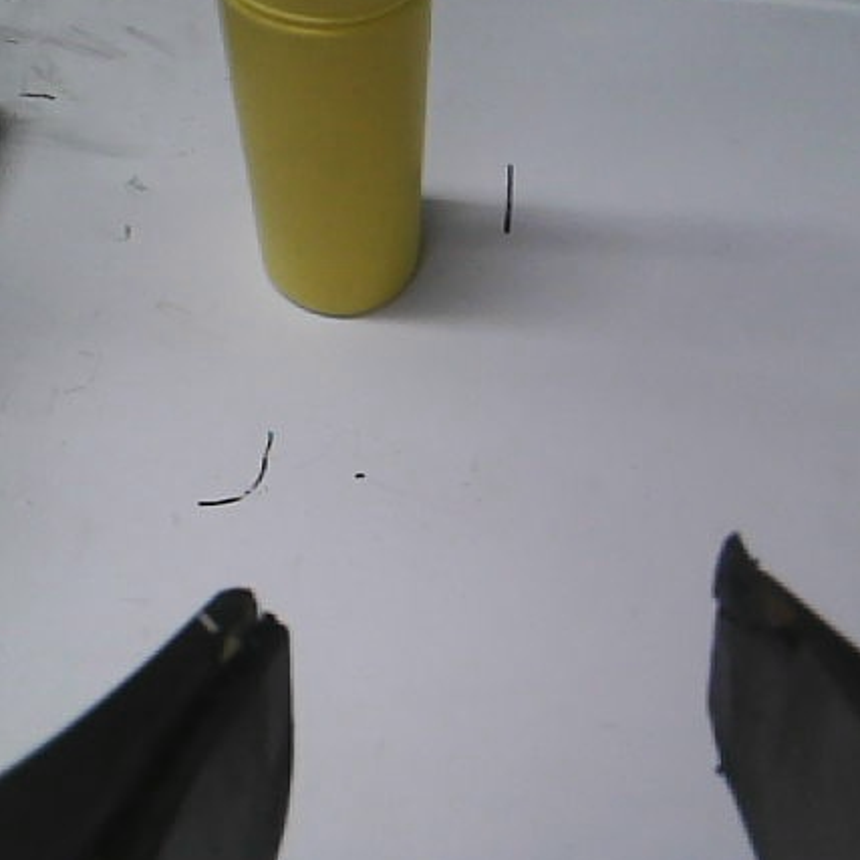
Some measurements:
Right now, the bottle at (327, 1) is eight inches from the gripper tips.
